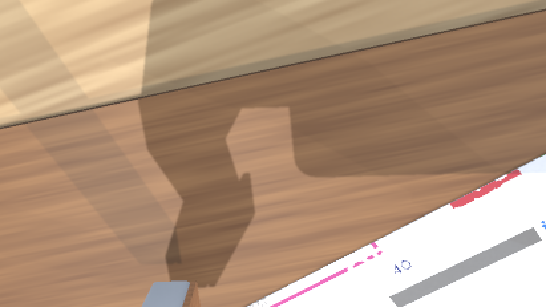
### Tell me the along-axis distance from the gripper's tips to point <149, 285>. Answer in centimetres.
around 0.5 centimetres

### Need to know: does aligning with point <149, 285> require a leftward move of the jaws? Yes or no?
yes

